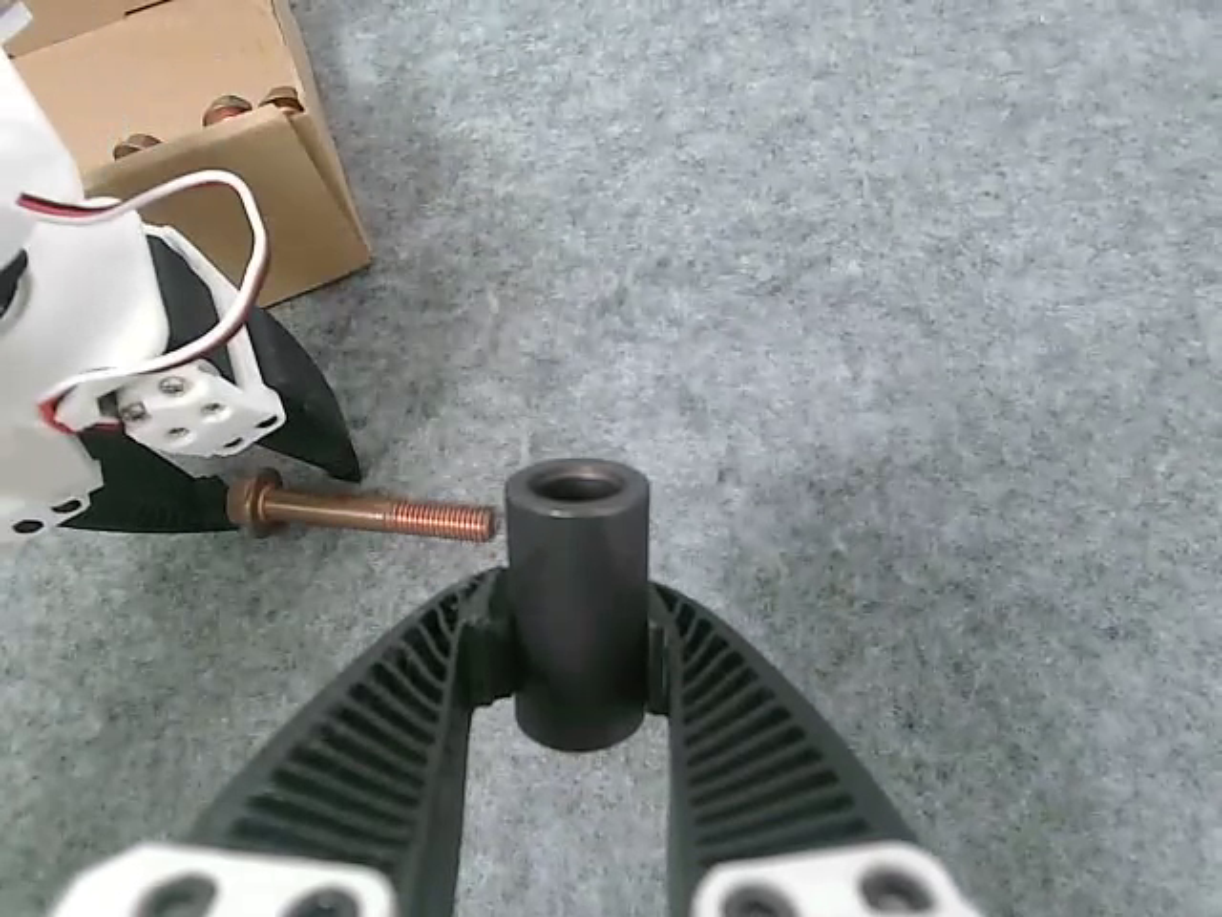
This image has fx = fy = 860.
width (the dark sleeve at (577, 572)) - 20 millimeters
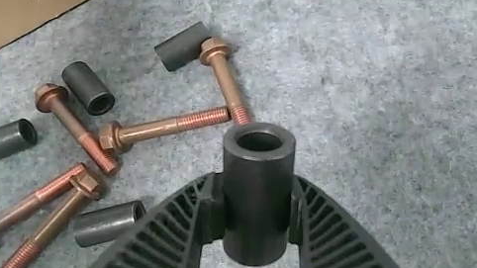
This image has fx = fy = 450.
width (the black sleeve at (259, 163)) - 19 millimeters
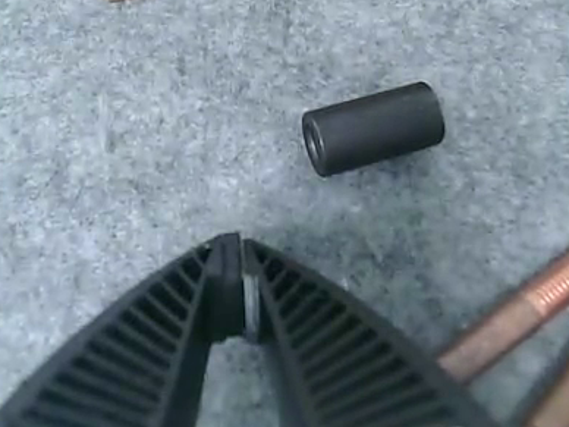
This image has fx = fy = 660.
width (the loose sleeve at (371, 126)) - 17 millimeters
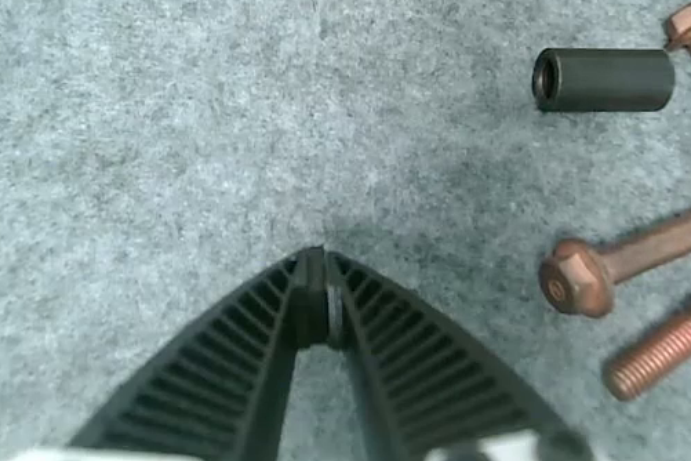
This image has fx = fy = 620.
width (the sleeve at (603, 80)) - 17 millimeters
